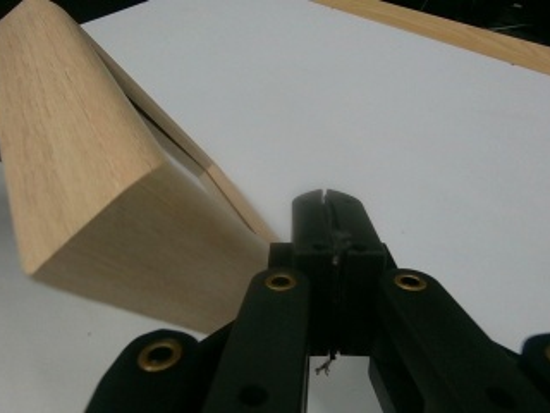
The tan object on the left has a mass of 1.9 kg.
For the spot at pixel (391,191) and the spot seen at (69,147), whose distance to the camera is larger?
the spot at pixel (391,191)
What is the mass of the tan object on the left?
The tan object on the left has a mass of 1.9 kg.
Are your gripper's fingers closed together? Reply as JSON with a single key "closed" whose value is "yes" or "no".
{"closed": "yes"}
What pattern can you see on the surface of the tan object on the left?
It has a fine wood-grain pattern.
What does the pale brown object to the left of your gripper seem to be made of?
It seems to be made of wood or a wood-like material.
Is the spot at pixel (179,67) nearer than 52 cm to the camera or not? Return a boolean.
true
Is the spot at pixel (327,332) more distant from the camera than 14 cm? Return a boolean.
false
